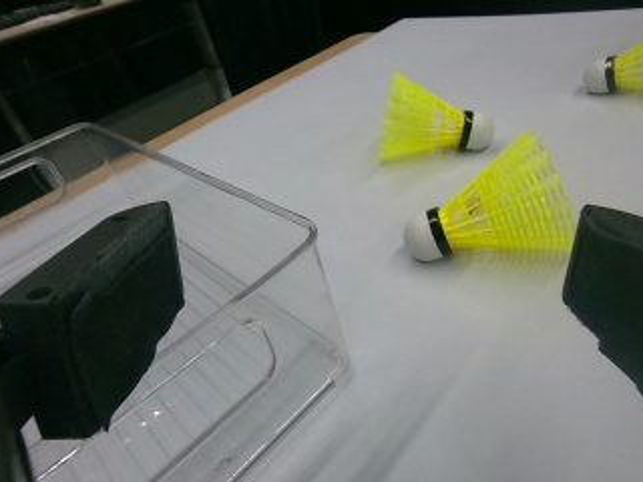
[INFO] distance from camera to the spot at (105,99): 167cm
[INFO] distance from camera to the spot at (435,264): 24cm
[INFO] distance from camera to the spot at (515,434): 16cm
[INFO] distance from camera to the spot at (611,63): 33cm
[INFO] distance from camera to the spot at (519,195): 21cm
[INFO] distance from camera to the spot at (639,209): 23cm
